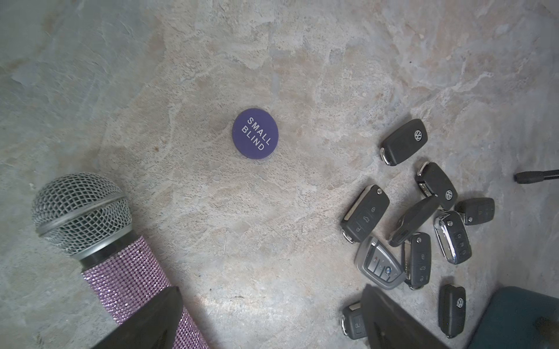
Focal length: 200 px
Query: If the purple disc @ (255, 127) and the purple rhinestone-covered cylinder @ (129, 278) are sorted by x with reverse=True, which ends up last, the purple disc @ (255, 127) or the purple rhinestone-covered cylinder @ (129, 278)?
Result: the purple rhinestone-covered cylinder
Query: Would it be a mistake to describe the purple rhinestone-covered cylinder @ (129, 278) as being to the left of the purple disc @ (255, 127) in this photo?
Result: no
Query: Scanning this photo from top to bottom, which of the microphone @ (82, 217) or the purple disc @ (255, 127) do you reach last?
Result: the microphone
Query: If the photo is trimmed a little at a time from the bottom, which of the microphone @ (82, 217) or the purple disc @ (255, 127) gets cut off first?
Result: the microphone
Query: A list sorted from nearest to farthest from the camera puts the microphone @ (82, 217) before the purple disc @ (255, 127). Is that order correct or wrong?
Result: correct
